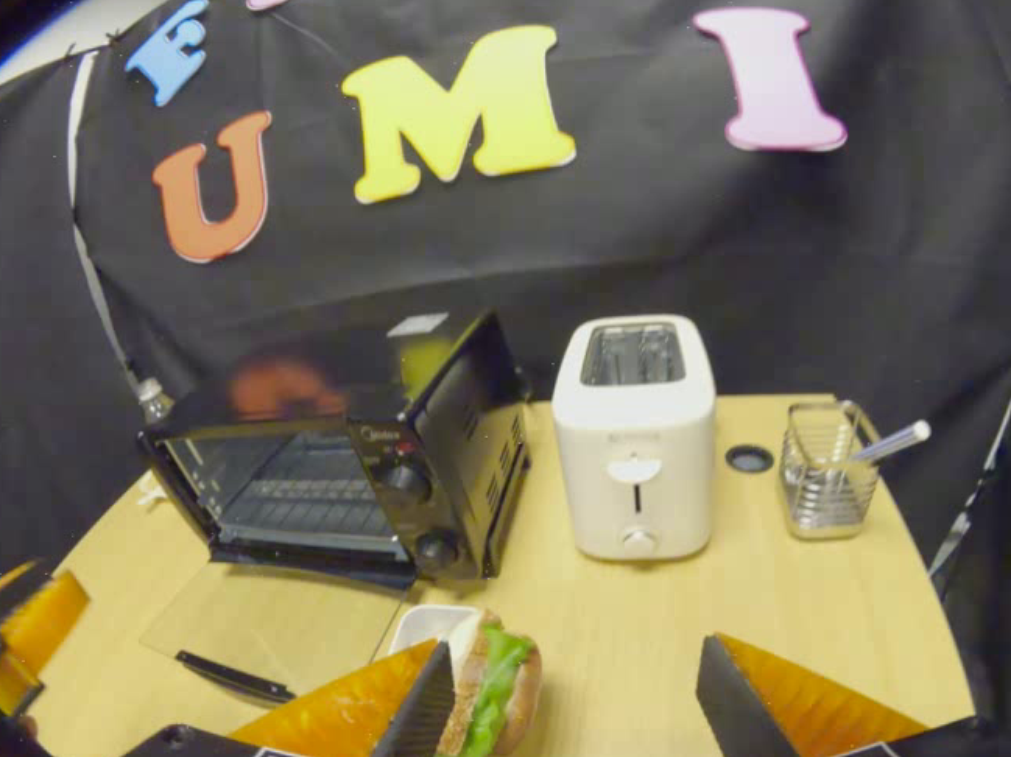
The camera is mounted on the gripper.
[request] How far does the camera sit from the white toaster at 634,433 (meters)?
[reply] From the lens, the white toaster at 634,433 is about 0.365 m away.
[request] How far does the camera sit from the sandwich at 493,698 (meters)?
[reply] From the lens, the sandwich at 493,698 is about 0.228 m away.
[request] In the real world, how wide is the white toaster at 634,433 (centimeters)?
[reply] From the image, the width of the white toaster at 634,433 is estimated at 12.0 cm.
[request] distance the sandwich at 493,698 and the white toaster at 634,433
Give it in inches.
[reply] The segment joining the sandwich at 493,698 and the white toaster at 634,433 has a length of 9.0 in.
